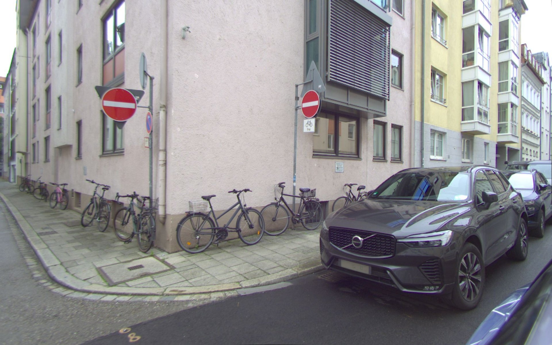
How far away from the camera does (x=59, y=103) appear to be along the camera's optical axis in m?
12.2

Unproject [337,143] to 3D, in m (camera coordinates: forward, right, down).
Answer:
(8.37, 1.90, -0.74)

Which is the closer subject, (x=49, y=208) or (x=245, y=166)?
(x=245, y=166)

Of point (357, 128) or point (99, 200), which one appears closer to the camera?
point (99, 200)

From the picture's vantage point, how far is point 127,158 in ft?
22.7

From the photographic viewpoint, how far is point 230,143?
238 inches

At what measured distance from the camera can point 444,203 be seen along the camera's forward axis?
3.76 m

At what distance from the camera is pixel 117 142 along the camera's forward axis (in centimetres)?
786

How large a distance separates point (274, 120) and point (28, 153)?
23.5 metres

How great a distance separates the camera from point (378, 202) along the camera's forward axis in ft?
13.2

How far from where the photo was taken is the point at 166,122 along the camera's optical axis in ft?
17.7

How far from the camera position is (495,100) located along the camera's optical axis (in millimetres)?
18595

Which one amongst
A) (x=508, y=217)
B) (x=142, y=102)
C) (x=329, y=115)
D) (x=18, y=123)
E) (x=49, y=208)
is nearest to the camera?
(x=508, y=217)

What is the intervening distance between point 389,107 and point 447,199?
6.97 m

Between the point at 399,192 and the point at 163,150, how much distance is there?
15.2ft

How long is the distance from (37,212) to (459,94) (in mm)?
19119

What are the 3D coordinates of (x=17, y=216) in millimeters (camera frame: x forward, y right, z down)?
(9505, -8481, 1518)

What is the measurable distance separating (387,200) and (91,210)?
7.67 m

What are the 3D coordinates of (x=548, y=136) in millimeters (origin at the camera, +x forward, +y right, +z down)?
(32690, 31607, -3630)

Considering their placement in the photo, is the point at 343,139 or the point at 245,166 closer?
the point at 245,166

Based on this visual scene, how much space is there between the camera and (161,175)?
535 centimetres

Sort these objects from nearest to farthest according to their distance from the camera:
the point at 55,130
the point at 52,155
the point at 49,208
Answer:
1. the point at 49,208
2. the point at 55,130
3. the point at 52,155

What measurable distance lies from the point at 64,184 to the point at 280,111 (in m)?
9.67
